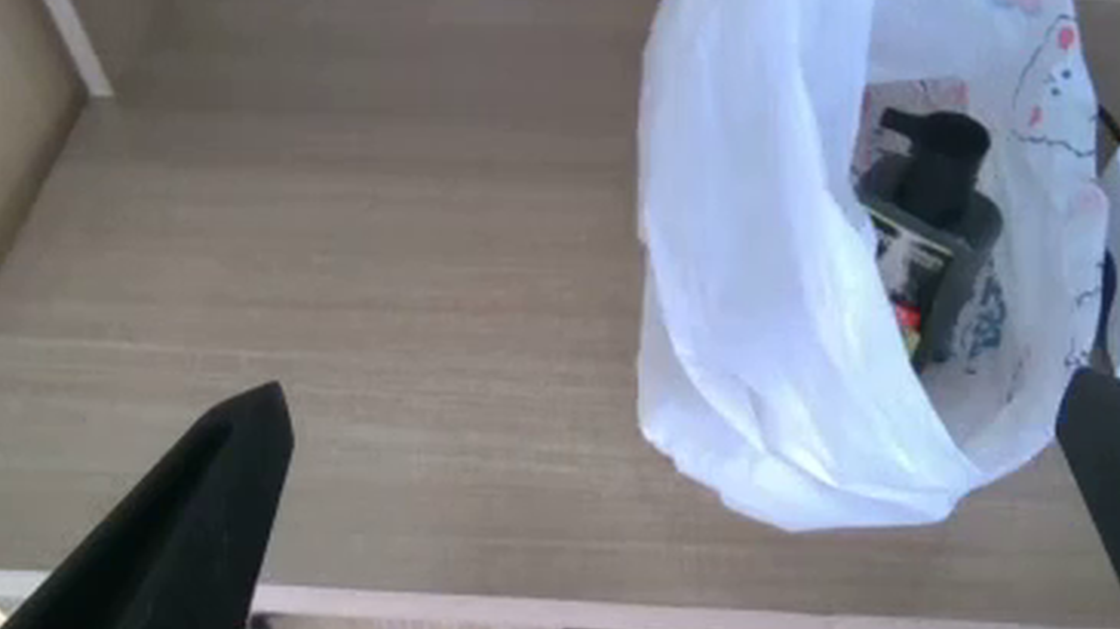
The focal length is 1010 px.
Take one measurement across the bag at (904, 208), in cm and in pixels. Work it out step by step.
Actual size ≈ 21.3 cm
Edge pixels: (639, 208), (1109, 208)
Apparent size = 1109 − 639 = 470 px
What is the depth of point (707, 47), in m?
0.41
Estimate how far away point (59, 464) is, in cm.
45.8
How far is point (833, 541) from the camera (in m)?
0.44
